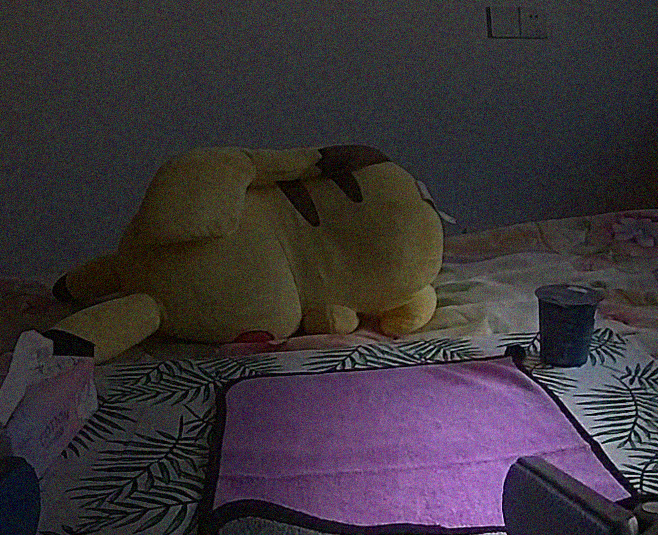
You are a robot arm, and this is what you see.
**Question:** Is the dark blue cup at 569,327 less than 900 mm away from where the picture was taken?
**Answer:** Yes.

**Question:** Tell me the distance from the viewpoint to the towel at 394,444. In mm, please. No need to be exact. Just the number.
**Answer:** 527

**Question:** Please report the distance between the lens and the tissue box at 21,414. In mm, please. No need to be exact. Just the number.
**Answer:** 472

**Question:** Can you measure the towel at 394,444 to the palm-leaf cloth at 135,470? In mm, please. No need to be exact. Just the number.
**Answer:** 194

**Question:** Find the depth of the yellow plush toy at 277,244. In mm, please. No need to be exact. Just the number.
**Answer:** 821

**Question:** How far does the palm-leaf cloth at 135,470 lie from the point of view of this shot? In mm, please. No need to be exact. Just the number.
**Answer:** 502

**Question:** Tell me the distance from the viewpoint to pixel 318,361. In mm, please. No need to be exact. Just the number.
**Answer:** 710

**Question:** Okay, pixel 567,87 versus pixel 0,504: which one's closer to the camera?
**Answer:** pixel 0,504

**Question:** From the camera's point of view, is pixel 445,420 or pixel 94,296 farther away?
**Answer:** pixel 94,296

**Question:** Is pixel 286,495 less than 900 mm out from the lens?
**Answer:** Yes.

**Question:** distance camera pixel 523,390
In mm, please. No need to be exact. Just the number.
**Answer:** 614

